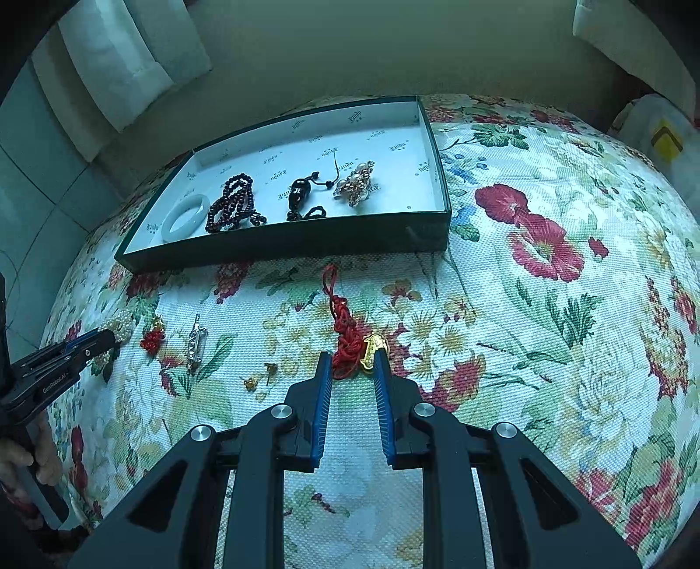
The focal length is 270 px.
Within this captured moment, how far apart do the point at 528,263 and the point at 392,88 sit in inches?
18.74

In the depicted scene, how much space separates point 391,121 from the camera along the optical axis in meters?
0.266

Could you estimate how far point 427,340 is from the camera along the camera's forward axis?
138 millimetres

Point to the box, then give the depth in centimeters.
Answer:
(306, 239), 16.6 centimeters

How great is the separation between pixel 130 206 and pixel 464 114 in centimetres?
66.9

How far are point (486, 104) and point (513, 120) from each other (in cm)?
7.0

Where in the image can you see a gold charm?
(372, 347)

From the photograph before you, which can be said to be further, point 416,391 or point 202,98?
point 202,98

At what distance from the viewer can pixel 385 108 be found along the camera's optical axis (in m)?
0.255

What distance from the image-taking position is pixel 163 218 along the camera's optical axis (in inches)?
10.89

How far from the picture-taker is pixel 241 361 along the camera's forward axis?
0.504 ft

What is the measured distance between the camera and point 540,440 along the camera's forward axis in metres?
0.095

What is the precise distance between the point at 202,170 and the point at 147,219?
12.4 centimetres

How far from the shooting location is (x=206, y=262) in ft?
0.662

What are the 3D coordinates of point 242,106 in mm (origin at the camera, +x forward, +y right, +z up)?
(442, -241, 406)

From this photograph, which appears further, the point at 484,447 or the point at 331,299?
the point at 331,299

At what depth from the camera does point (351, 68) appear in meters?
0.386

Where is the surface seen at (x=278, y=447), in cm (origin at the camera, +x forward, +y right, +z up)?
(6.5, -2.1, -4.4)

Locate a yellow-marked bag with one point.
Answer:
[661, 136]

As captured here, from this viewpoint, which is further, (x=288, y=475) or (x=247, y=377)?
(x=247, y=377)
